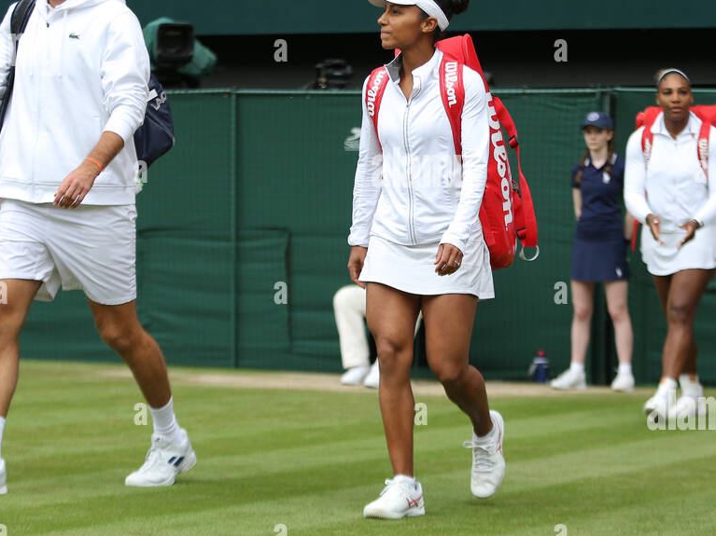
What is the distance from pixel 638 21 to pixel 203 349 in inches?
212

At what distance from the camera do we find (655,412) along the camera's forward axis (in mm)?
11633

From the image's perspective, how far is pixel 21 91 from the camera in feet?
25.6

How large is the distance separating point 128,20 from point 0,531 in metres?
2.40

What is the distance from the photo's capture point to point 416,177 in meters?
7.44

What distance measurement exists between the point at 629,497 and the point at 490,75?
34.5ft

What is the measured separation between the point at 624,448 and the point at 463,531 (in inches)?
136

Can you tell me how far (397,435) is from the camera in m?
7.43

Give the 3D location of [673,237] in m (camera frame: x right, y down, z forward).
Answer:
(2.13, -0.21, 11.77)

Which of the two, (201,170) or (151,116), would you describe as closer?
(151,116)

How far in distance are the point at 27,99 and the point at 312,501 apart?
220 centimetres

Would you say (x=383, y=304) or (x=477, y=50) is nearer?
(x=383, y=304)

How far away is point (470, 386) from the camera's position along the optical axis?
7588 mm

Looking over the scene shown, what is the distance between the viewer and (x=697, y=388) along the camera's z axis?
481 inches

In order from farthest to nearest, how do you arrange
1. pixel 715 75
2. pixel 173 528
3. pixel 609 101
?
pixel 715 75 → pixel 609 101 → pixel 173 528

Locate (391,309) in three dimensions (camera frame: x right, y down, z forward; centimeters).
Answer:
(14, 17, 743)

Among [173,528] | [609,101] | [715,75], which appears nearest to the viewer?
[173,528]

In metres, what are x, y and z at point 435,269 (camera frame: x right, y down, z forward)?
(0.32, 0.01, 7.32)

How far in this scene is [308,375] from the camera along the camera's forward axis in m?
15.8

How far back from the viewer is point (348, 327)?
15159mm

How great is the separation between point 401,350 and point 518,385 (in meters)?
7.71

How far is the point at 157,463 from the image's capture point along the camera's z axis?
8.37m
